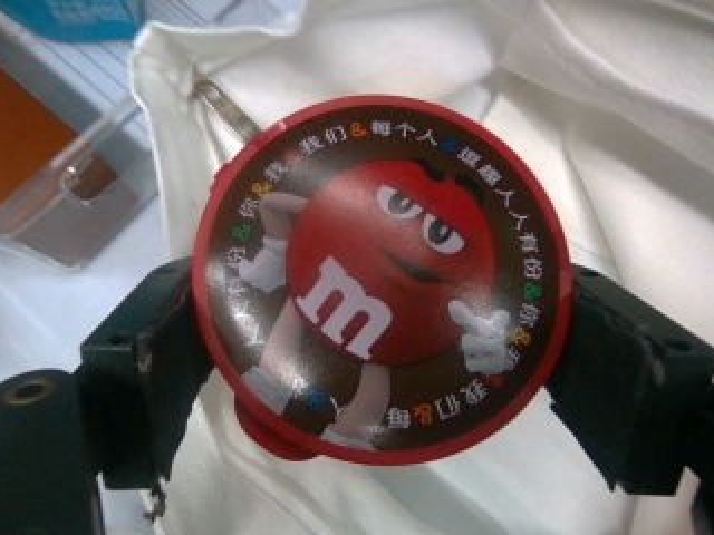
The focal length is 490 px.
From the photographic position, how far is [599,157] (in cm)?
22.6

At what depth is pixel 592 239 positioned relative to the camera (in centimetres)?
24.1

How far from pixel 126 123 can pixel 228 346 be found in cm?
14.1

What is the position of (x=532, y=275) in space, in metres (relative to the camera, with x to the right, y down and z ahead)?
(0.030, 0.001, 0.086)

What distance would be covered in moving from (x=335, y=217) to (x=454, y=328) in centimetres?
2.8

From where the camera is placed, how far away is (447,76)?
19.5 cm

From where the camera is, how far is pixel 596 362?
0.081m

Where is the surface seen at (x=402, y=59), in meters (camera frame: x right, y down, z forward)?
(0.017, -0.081, 0.189)

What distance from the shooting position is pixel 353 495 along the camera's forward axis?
18.0cm

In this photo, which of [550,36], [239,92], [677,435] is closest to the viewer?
[677,435]

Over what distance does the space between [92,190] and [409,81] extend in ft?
0.447

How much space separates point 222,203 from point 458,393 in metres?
0.052

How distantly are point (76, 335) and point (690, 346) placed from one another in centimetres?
24.1

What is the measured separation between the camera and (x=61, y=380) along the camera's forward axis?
6.3cm

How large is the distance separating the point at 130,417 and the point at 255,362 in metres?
0.021

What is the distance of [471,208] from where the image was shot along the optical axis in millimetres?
87

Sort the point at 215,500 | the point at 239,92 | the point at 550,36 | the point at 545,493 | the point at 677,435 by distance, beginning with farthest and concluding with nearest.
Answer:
the point at 545,493 → the point at 239,92 → the point at 550,36 → the point at 215,500 → the point at 677,435

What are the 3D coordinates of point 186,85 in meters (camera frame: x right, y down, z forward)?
(-0.062, -0.066, 0.170)

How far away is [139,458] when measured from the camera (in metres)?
0.067

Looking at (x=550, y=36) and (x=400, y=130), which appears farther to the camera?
(x=550, y=36)

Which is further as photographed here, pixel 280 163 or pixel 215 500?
pixel 215 500

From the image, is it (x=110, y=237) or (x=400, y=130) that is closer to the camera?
(x=400, y=130)

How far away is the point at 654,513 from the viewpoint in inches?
8.35
